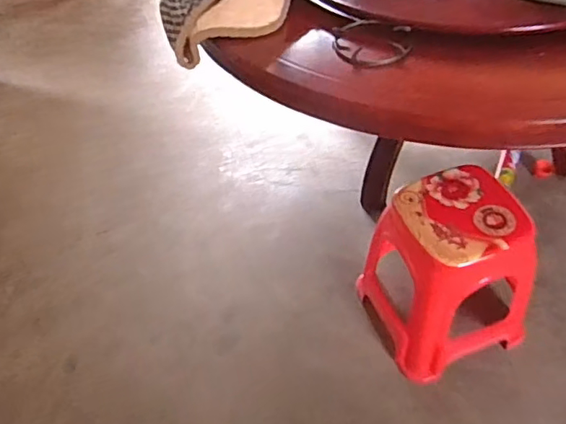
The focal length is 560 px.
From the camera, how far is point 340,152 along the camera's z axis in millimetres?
2015

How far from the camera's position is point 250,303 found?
1.692 meters

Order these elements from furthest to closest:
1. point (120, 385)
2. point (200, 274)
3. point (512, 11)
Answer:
point (200, 274) → point (120, 385) → point (512, 11)

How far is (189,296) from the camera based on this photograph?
1.757 metres

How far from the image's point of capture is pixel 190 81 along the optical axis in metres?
2.424

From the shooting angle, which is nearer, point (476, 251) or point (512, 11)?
point (476, 251)

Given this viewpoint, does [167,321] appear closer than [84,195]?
Yes

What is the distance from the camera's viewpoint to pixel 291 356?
1589 millimetres

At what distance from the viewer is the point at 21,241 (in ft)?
6.138

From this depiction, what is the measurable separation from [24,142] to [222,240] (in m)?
0.907

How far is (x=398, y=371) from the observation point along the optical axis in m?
1.518

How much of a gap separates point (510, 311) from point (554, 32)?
0.738 metres

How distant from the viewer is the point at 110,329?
67.45 inches

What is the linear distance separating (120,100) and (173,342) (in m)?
1.196

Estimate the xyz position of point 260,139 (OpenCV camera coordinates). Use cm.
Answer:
(-8.5, -28.1, 215.7)

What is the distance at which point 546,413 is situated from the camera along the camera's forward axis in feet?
4.637

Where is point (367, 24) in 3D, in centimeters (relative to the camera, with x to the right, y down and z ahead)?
(20.8, -45.9, 136.7)

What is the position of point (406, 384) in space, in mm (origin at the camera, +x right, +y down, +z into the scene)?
(328, 461, 1487)

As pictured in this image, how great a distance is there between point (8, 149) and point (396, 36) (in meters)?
1.521

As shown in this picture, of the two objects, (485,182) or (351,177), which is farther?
(351,177)

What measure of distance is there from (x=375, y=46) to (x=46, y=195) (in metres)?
1.301

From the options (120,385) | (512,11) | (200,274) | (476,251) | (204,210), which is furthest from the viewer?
(204,210)

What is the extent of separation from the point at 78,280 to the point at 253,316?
0.603 meters
